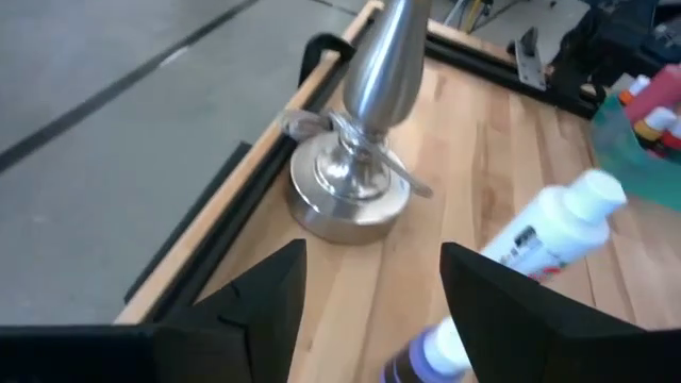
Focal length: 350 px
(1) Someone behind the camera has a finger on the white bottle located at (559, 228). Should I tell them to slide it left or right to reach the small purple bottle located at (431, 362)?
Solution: left
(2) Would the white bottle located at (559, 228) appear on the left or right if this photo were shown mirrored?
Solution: left
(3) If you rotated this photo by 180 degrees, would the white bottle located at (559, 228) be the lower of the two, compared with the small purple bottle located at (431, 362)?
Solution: yes
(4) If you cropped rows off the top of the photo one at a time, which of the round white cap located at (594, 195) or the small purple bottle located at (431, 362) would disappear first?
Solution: the round white cap
